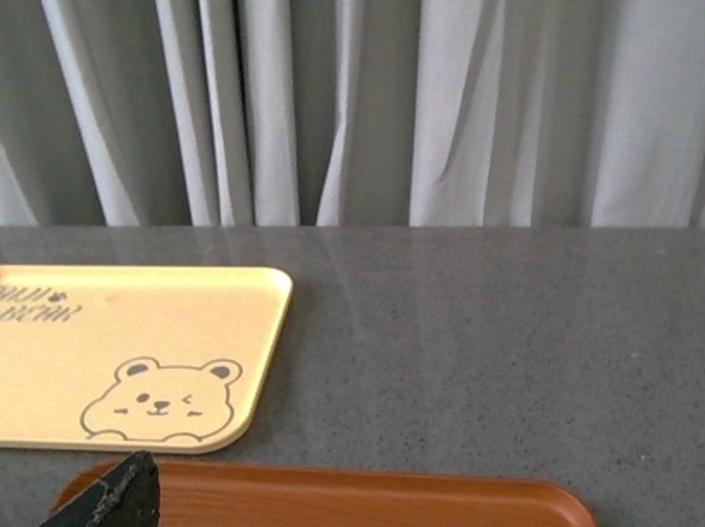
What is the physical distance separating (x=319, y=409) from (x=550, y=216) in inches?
14.17

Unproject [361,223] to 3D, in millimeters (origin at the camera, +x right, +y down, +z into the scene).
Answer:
(10, -42, 735)

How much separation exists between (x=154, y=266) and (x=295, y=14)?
0.26 metres

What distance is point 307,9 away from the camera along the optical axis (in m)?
0.63

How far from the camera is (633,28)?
589 mm

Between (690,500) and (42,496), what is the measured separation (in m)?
0.39

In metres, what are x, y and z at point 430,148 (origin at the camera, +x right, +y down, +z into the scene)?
(0.074, -0.108, 0.661)

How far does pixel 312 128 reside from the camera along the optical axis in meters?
0.69

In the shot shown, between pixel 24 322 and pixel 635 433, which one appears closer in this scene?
pixel 635 433

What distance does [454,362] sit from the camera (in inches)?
20.13

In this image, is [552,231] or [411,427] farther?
[552,231]

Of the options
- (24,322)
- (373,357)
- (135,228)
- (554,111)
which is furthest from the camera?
(135,228)

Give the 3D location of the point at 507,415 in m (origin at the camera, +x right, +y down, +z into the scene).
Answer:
(0.106, 0.104, 0.456)

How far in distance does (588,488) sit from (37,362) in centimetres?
41.5

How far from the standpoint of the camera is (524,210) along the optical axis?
696 millimetres

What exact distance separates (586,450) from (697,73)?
35.8cm

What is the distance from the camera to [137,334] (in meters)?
0.56

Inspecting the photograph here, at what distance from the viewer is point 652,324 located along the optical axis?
1.782 feet

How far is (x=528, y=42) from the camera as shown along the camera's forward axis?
2.002ft

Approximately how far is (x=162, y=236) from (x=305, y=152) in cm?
17.2

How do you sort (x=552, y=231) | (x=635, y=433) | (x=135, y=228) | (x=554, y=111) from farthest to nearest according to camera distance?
(x=135, y=228)
(x=552, y=231)
(x=554, y=111)
(x=635, y=433)

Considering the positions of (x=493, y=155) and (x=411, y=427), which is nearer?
(x=411, y=427)

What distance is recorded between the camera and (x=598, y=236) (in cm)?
68.2
